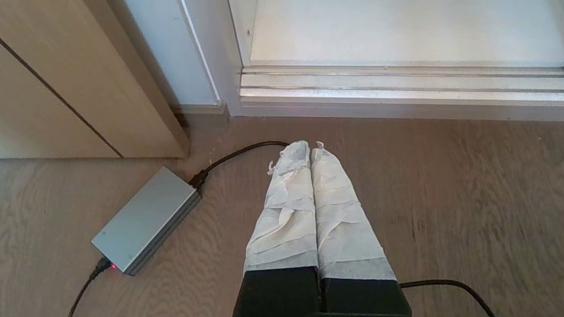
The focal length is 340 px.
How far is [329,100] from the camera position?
2.659ft

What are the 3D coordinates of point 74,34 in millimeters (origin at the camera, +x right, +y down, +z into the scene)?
(-273, -164, 447)

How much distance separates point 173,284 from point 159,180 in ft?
0.728

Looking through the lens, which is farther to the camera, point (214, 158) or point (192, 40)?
point (214, 158)

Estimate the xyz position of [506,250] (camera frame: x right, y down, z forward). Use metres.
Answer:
(0.459, 0.189, 0.700)

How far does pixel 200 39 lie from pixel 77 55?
211mm

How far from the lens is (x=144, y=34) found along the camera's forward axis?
1.965 feet

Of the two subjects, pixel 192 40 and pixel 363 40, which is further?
pixel 363 40

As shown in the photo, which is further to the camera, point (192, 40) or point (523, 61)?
point (523, 61)

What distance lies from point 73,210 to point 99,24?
0.507m

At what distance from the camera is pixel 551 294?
2.166ft

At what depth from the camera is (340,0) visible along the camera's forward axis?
36.64 inches

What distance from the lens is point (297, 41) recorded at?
2.870ft

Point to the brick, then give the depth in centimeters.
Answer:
(146, 218), 69.8 centimeters

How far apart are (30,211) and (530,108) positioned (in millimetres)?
1176

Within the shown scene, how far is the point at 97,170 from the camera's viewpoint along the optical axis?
81.3cm

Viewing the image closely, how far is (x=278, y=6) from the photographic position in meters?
0.930

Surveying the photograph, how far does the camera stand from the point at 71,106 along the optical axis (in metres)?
0.604
